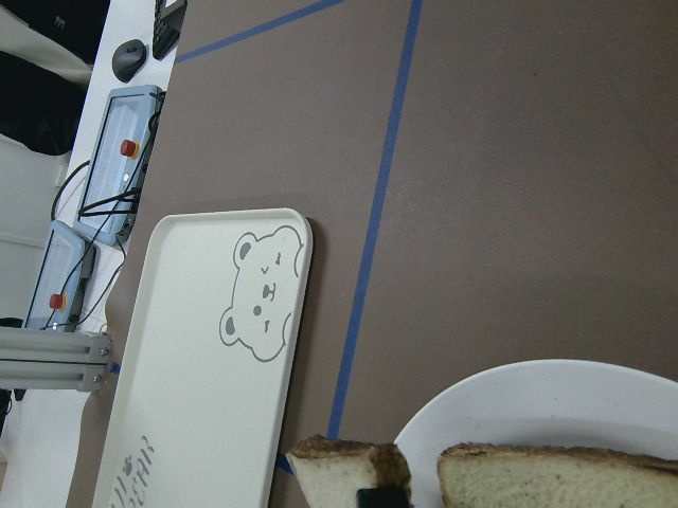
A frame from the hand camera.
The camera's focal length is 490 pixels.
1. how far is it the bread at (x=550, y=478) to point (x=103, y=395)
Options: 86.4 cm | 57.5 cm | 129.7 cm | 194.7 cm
57.5 cm
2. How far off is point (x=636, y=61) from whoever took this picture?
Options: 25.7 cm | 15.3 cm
25.7 cm
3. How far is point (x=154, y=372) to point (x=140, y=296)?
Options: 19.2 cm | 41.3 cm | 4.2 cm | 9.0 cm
9.0 cm
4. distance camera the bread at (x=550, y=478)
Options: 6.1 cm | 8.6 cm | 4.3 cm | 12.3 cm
12.3 cm
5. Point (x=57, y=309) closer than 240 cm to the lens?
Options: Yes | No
Yes
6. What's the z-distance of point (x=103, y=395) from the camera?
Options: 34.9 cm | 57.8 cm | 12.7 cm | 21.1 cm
57.8 cm
